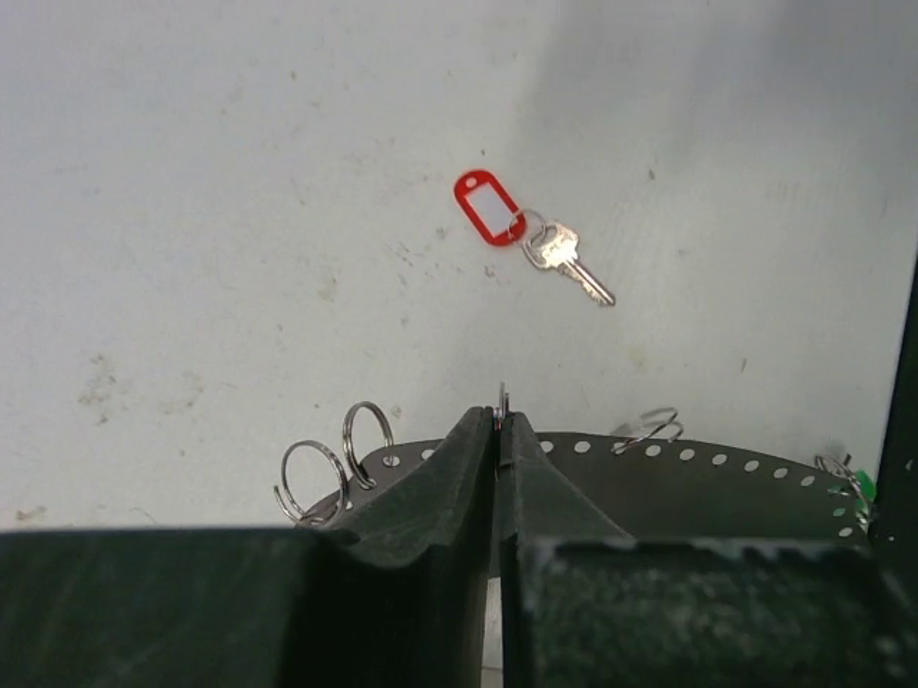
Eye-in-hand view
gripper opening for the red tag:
23 mm
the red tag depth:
305 mm
